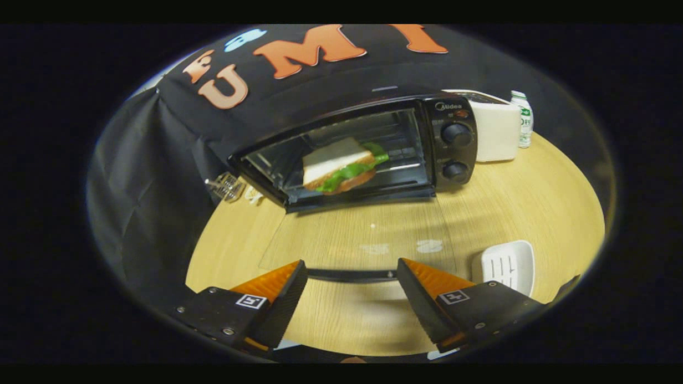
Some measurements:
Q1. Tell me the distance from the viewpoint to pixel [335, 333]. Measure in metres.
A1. 0.185 metres

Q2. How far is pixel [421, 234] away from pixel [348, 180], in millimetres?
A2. 136 millimetres

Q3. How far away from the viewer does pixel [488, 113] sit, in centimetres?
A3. 18.6 centimetres

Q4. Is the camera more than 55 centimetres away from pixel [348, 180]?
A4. no

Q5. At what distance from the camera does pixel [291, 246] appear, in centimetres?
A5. 31.5 centimetres

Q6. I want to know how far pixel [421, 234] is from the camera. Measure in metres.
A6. 0.236 metres

